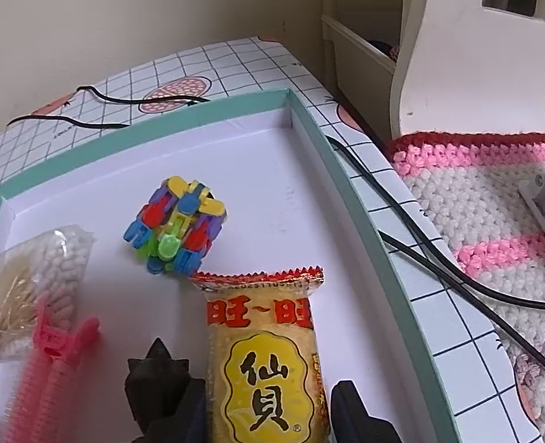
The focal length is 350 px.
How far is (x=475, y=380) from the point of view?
0.128 meters

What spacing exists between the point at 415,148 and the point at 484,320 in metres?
0.123

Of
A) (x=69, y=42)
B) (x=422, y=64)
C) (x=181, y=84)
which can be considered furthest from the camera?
(x=69, y=42)

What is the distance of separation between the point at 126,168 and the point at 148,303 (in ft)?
0.372

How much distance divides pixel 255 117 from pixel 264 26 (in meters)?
0.274

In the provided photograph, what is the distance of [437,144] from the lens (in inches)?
8.85

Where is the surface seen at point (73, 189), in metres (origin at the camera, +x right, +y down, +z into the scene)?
(-0.144, -0.029, 0.228)

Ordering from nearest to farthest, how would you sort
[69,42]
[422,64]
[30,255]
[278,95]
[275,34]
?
[30,255] < [422,64] < [278,95] < [69,42] < [275,34]

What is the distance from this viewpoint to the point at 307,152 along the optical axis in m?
0.213

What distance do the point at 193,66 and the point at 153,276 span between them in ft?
0.891

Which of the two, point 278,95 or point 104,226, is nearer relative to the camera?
point 104,226

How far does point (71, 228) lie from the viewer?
0.172 meters

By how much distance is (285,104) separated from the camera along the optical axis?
23.2cm

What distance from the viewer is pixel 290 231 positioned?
7.24 inches

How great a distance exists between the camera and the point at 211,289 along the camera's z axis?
0.428 feet

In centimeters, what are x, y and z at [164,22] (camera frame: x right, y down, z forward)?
(-13.2, -26.2, 38.5)

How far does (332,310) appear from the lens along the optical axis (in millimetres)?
153

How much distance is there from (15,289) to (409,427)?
19.8cm

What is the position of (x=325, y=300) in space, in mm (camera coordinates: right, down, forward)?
(24, 35, 157)

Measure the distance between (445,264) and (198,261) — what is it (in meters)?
0.121

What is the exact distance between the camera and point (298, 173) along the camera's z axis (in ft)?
0.696

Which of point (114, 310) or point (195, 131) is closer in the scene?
point (114, 310)

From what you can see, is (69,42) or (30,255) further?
(69,42)
